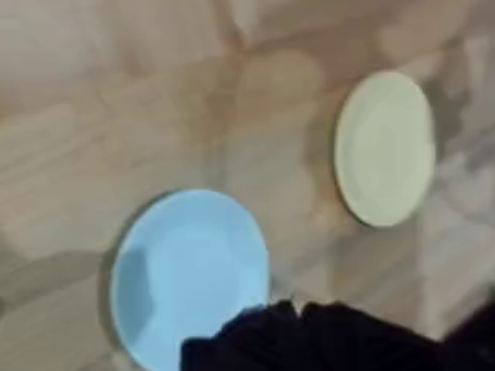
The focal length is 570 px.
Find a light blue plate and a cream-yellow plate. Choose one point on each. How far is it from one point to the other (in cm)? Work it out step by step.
Light blue plate: pixel (190, 269), depth ≈ 34.2 cm
Cream-yellow plate: pixel (385, 143), depth ≈ 42.7 cm
Gap across the image ≈ 17.6 cm
Depth gap = 42.7 − 34.2 = 8.5 cm
Total distance = √(gap across the image² + depth gap²) = √(17.6² + 8.5²) = 19.5 cm
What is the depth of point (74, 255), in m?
0.30
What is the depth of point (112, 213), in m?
0.31
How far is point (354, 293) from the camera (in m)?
0.44
